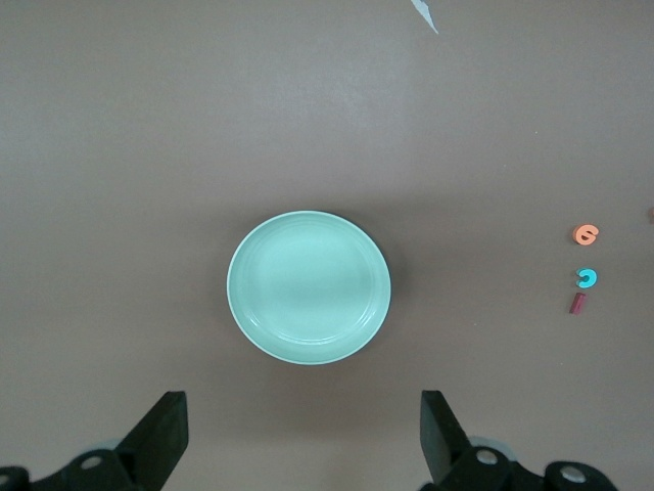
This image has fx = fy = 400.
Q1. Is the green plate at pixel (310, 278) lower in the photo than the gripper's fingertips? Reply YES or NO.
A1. NO

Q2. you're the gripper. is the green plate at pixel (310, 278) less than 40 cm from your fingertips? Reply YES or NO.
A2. YES

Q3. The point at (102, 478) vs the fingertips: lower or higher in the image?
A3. lower

